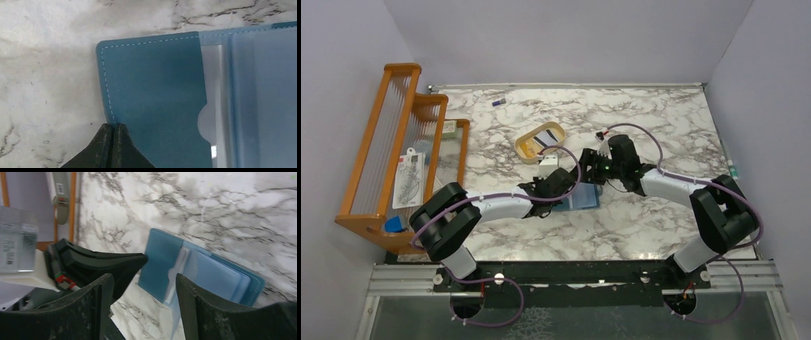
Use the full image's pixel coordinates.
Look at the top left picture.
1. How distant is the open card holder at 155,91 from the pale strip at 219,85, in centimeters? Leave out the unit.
3.8
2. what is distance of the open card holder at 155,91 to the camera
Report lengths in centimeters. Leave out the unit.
15.8
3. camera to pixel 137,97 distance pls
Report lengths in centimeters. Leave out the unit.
15.6
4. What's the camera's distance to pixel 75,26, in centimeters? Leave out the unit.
15.2
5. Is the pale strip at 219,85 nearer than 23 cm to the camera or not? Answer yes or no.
yes
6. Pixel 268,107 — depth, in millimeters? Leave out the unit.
172
